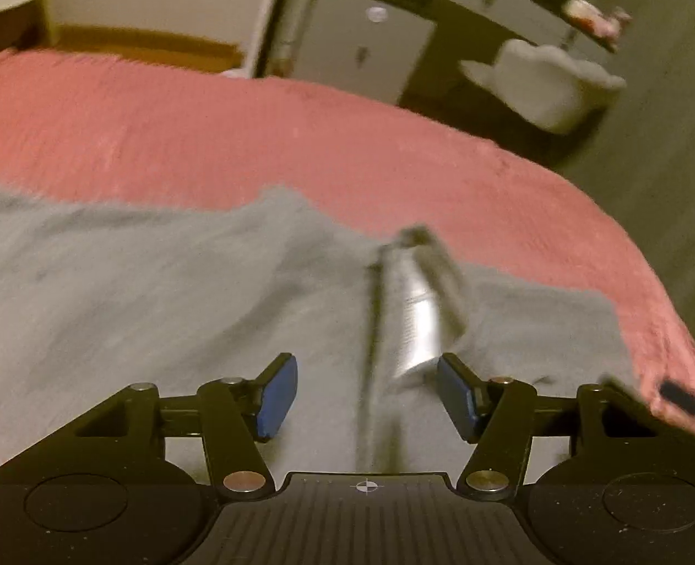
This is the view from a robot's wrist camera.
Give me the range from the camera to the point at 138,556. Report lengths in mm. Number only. 43
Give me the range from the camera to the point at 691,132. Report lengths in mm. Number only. 989
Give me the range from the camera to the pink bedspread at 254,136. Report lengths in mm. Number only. 394
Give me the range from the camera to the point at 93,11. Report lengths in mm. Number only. 1259
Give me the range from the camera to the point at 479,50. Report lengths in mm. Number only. 1341
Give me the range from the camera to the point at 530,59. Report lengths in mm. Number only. 1128
